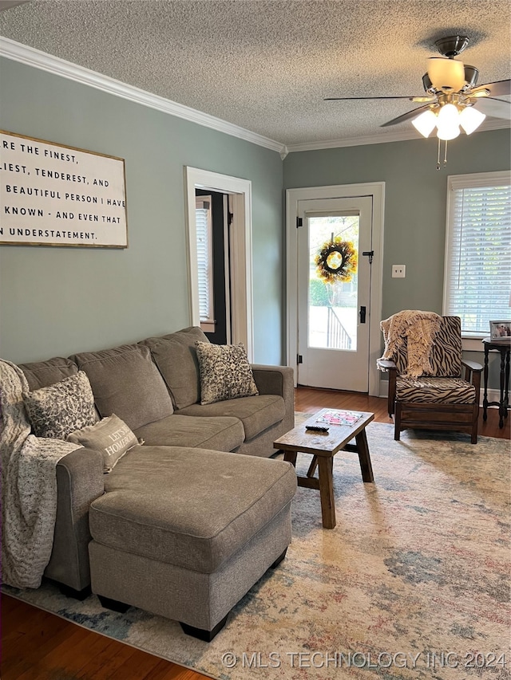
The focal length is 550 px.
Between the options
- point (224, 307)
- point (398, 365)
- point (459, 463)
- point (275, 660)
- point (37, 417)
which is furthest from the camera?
point (224, 307)

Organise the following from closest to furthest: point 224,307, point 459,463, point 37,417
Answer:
point 37,417
point 459,463
point 224,307

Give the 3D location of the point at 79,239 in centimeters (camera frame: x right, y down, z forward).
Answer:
(-107, -61, 332)

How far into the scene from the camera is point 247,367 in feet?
12.7

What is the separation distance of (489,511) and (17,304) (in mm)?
2819

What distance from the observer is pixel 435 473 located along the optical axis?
3510 millimetres

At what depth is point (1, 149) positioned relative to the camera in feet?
9.23

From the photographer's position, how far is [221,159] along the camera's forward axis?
4.69 meters

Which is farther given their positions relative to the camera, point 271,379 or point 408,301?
point 408,301

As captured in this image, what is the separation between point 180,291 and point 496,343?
8.45 ft

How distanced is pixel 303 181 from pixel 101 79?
8.85 ft

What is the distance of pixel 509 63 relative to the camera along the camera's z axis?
3.30m

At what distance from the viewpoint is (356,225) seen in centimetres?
544

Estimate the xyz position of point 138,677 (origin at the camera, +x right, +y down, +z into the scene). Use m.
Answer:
(-0.40, 1.15, 1.86)

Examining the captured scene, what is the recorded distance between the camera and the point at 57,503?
2186mm

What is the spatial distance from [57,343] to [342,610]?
2.12 metres

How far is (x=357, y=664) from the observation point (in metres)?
1.91

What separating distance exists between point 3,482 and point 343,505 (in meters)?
1.78

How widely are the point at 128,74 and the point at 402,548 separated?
3.13 meters

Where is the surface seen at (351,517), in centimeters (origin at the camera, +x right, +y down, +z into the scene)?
(52, 96, 295)

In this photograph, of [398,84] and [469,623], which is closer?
[469,623]

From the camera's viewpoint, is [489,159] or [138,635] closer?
[138,635]

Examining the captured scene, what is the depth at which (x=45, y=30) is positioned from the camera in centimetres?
269
